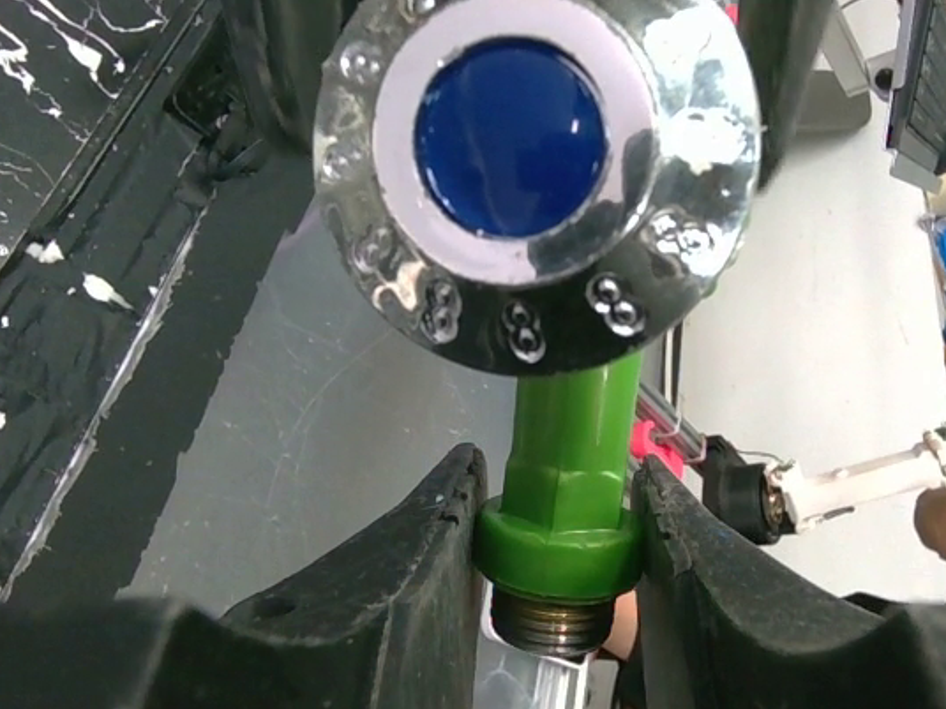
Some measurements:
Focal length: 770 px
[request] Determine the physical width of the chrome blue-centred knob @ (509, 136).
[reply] Something like 0.9 inches.
